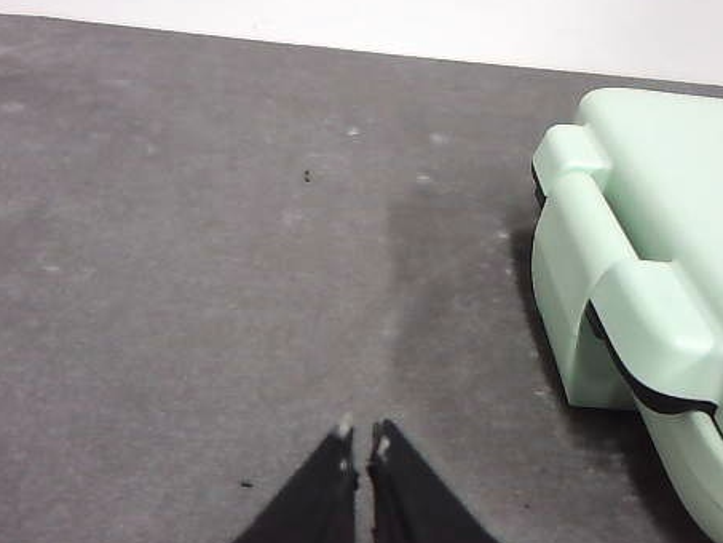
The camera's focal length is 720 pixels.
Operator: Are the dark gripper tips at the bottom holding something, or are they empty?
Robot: They're empty
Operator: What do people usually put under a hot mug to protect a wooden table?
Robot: A coaster
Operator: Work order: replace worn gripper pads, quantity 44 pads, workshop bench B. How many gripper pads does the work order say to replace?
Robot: The work order calls for 44 gripper pads.
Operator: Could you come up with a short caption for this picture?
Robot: Gripper over a bare grey surface
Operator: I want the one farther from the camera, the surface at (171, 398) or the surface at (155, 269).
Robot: Probably the surface at (155, 269).
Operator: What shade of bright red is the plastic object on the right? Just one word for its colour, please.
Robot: Green
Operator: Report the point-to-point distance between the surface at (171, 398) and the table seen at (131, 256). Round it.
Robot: About 11 cm apart.
